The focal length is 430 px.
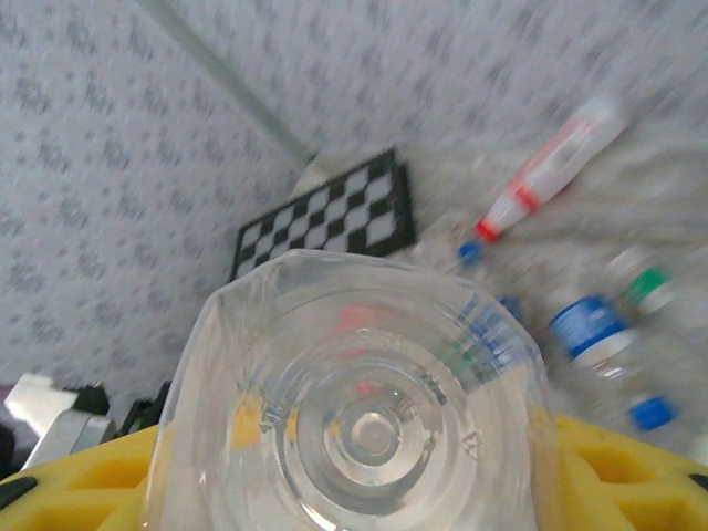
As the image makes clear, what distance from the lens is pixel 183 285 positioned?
810mm

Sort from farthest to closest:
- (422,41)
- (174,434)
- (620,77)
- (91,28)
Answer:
1. (91,28)
2. (422,41)
3. (620,77)
4. (174,434)

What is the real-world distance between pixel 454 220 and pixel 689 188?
0.872 feet

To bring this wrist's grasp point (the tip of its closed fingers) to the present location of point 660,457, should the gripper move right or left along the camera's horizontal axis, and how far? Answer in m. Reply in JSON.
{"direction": "right", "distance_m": 0.047}

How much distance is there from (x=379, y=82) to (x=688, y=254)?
1.509ft

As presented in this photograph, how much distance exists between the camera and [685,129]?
48.3 centimetres

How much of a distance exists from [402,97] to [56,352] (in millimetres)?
671

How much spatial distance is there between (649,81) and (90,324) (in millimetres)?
847

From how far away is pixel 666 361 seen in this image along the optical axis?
0.383m

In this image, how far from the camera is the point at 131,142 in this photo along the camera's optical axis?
711 mm

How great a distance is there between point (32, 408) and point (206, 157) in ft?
2.240

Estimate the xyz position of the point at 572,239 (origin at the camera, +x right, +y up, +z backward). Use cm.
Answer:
(24.8, 3.0, -49.2)

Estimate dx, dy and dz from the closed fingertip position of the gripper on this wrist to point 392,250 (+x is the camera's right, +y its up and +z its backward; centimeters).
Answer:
(5.2, 5.8, -53.6)

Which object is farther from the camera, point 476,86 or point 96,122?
point 96,122

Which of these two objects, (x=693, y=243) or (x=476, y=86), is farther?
(x=476, y=86)

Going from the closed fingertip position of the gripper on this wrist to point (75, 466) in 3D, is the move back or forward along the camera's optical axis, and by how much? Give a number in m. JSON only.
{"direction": "back", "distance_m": 0.027}

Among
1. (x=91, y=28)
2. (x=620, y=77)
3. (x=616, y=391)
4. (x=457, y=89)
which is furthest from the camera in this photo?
(x=91, y=28)

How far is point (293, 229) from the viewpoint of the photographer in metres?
0.749

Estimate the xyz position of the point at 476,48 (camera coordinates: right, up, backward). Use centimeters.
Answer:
(14.8, 26.7, -52.5)

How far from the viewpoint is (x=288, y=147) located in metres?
0.925

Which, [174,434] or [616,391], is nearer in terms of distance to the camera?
[174,434]

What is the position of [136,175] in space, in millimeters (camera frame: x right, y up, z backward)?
(-370, 153, -725)

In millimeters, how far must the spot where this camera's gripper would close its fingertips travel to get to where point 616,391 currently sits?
392

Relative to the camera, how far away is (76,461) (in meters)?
0.068

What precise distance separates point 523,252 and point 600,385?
17.6cm

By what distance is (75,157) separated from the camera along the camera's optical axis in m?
0.658

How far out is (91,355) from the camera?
71.1cm
